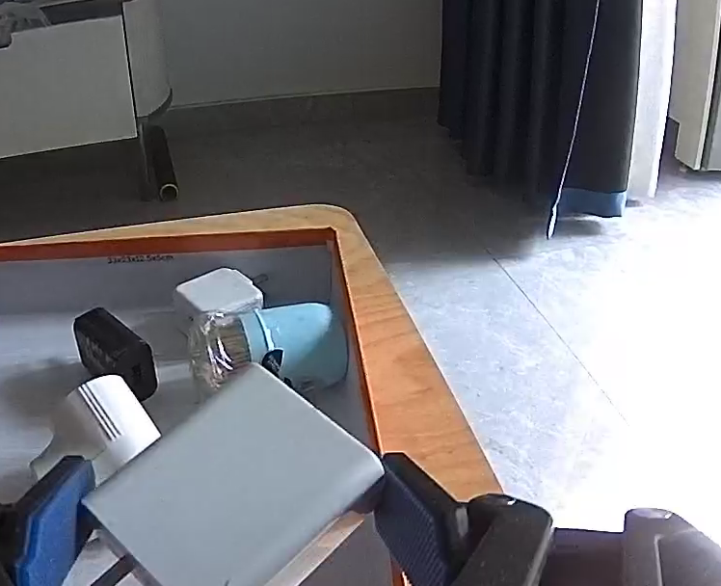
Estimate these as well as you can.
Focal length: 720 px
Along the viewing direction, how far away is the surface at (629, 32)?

112.9cm

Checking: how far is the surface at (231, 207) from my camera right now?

137.9cm

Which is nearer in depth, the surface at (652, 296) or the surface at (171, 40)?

the surface at (652, 296)

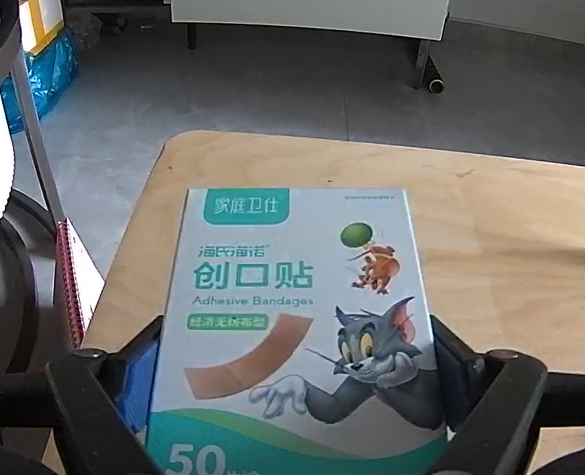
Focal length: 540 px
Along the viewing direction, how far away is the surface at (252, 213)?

15.0cm

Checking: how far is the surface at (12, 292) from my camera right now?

73.0cm

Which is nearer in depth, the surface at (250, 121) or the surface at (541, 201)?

the surface at (541, 201)

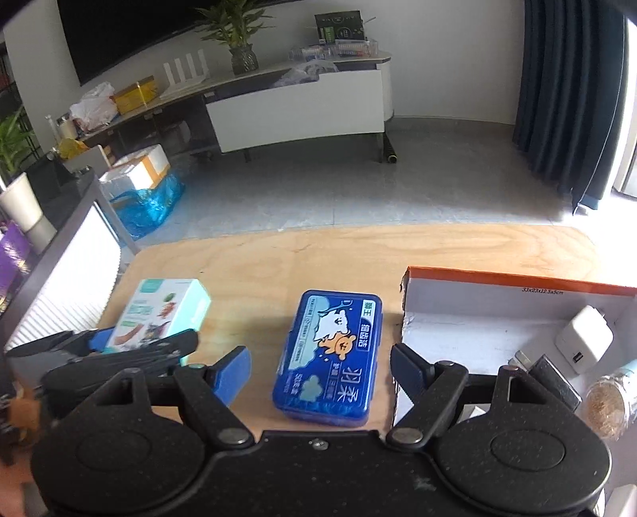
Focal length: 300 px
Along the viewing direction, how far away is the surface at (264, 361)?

21.7cm

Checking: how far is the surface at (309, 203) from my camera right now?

99.0cm

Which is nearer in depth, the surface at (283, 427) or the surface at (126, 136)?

the surface at (283, 427)

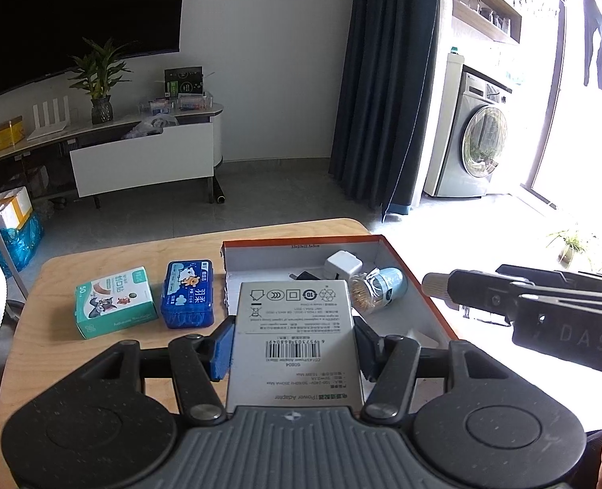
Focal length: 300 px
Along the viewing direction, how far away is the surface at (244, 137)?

154.5cm

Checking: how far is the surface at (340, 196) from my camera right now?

151.0cm

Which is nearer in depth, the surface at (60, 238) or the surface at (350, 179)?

the surface at (60, 238)

